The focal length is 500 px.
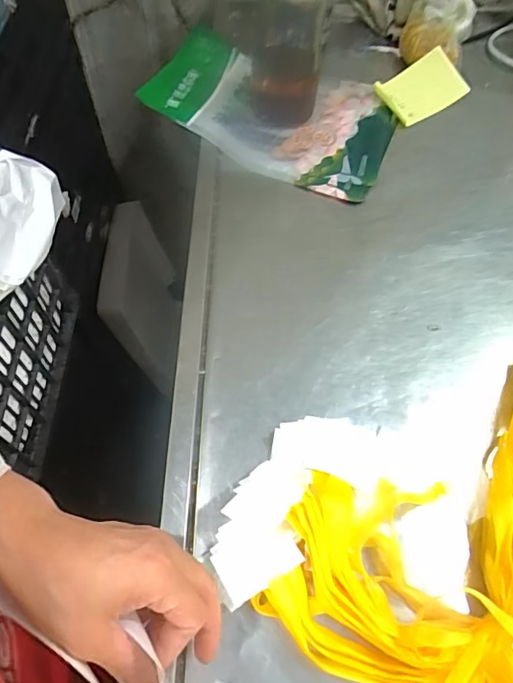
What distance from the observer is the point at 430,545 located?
39.4 centimetres

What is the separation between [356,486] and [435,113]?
1.681 feet

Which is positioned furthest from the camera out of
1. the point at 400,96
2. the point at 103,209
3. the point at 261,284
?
the point at 103,209

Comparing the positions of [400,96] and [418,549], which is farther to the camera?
[400,96]

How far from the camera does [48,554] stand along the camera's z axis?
27.3 centimetres

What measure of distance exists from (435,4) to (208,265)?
19.21 inches

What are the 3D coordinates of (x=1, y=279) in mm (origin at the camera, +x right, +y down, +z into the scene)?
(-236, -58, 460)

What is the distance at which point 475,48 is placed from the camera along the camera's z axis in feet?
2.377

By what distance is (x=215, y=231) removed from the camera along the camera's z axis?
21.48 inches

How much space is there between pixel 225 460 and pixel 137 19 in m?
0.728

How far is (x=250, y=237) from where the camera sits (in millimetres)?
544

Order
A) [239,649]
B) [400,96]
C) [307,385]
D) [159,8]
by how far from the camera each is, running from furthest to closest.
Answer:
[159,8], [400,96], [307,385], [239,649]

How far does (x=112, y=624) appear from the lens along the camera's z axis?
0.907ft

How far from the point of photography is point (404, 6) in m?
0.725

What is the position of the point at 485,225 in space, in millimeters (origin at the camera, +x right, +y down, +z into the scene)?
(258, -131, 563)

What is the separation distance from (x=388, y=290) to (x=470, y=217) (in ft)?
0.497

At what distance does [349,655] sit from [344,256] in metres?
0.364

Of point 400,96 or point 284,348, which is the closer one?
point 284,348

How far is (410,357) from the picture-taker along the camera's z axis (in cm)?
47.7

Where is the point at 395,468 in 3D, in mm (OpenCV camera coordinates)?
(116, 106, 416)

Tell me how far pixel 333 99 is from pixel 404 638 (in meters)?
0.610

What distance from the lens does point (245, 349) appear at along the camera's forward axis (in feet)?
1.552

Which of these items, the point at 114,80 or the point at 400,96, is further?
the point at 114,80
